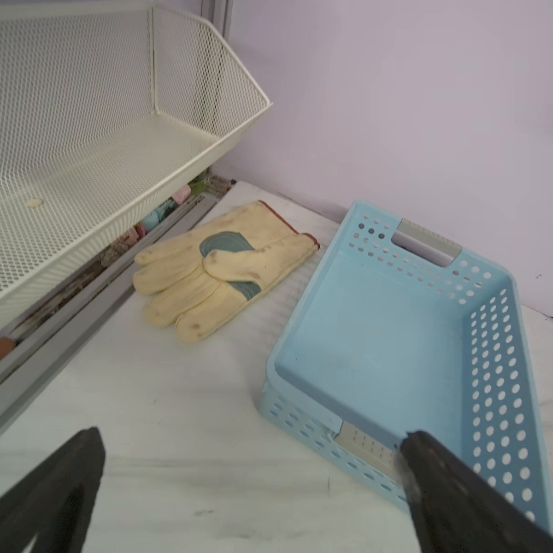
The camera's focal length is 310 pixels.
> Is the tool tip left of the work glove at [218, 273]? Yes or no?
no
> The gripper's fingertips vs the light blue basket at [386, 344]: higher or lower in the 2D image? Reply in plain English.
The gripper's fingertips are lower in the 2D image.
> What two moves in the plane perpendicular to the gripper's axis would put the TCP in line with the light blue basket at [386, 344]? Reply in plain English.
To center the light blue basket at [386, 344] on the tool axis, the gripper moves 15.9 cm to the right and 15.6 cm down.
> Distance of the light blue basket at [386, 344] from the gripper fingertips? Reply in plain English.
From the fingertips, the distance to the light blue basket at [386, 344] comes to 32.6 cm.
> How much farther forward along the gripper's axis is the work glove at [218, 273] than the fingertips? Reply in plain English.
The forward distance from the fingertips along the tool axis to the work glove at [218, 273] is 27.2 cm.
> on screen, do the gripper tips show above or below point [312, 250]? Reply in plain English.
The gripper tips appear below point [312, 250] in the image.
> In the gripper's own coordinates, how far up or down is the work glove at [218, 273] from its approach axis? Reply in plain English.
The up/down offset of the work glove at [218, 273] from the tool axis, in the gripper frame, is 8.1 cm down.
